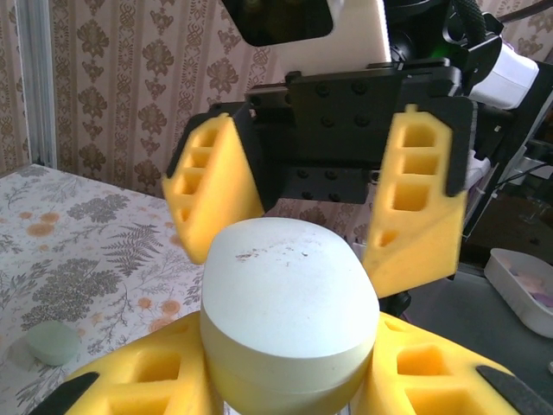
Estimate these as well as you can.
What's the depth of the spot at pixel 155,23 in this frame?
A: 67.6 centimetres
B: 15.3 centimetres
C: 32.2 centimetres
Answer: A
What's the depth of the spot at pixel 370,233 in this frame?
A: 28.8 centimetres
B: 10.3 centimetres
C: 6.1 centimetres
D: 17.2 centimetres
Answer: B
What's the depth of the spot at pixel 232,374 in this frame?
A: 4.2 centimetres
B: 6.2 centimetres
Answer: B
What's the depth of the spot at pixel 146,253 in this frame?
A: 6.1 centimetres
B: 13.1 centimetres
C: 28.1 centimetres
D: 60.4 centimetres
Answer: D
